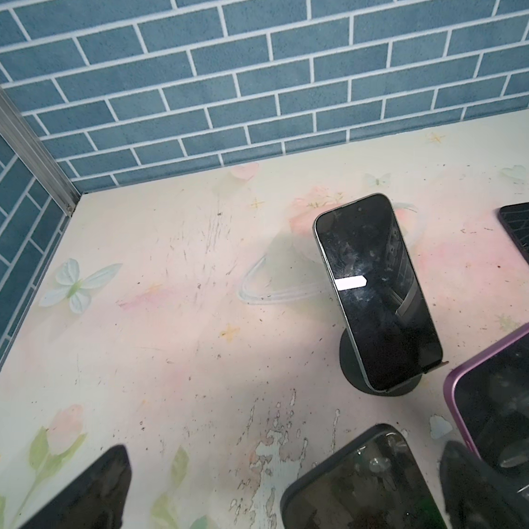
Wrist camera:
**Question:** Suppose a radar at the camera lens pinged once. Would the echo off the dark phone at column 375, row 289 arrive before the echo off the black-cased phone at column 365, row 483?
**Answer:** No.

**Question:** Assuming the dark phone at column 375, row 289 and the black-cased phone at column 365, row 483 were identical in real size, which would cover more pixels, the black-cased phone at column 365, row 483 or the dark phone at column 375, row 289?
**Answer:** The black-cased phone.

**Question:** To hold on to the black-cased phone at column 365, row 483 for as long as possible while panning, which way should the camera go, left or right?
**Answer:** Right.

